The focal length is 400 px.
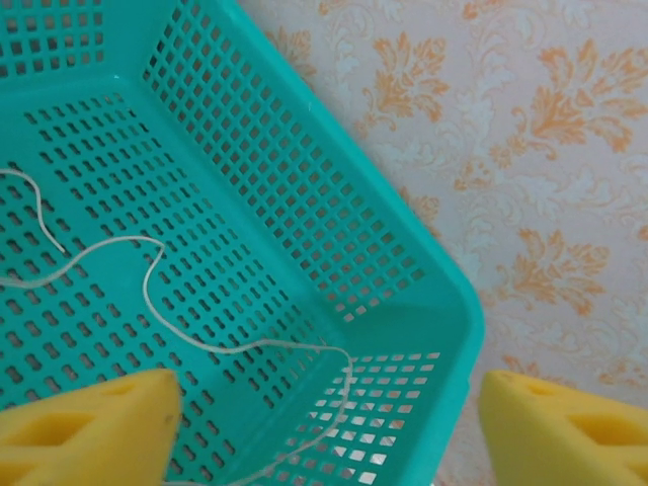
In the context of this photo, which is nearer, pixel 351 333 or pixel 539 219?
pixel 539 219

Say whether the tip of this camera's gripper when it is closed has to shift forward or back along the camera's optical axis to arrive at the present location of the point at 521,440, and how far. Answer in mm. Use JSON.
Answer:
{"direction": "back", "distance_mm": 18}

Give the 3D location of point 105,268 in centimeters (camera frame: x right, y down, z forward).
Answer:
(-13.7, 1.8, 24.2)

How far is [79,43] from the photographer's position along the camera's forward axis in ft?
0.883

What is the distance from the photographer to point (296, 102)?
0.255 m

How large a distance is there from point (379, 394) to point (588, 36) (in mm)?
211

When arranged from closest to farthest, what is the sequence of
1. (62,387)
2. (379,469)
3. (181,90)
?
(379,469), (62,387), (181,90)

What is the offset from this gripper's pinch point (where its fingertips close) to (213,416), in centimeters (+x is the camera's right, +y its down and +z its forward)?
(-7.0, 7.2, 14.5)

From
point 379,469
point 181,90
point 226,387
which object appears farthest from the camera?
point 181,90

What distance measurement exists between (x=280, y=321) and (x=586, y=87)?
23.1 centimetres

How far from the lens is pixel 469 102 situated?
0.218 meters

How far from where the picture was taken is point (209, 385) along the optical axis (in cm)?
24.5

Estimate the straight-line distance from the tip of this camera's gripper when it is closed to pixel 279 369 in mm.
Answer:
193

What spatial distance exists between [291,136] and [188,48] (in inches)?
3.87

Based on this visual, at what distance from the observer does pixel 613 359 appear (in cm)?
22.3

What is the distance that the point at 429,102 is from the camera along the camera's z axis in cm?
23.1

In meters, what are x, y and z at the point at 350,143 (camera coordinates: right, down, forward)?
(0.015, -0.063, 0.257)

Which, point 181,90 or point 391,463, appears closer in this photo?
point 391,463

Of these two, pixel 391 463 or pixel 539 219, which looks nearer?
pixel 391 463

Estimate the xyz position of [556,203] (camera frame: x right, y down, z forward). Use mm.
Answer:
(122, -20, 210)

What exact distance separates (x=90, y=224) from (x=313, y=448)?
0.630ft

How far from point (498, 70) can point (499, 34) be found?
17 mm

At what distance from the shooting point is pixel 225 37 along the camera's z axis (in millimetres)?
261

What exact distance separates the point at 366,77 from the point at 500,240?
13.1 centimetres

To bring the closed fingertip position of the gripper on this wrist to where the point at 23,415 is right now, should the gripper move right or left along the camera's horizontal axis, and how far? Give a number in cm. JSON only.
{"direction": "left", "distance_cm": 5.4}

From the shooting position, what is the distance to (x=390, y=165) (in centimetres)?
26.4

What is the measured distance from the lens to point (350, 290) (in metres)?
0.292
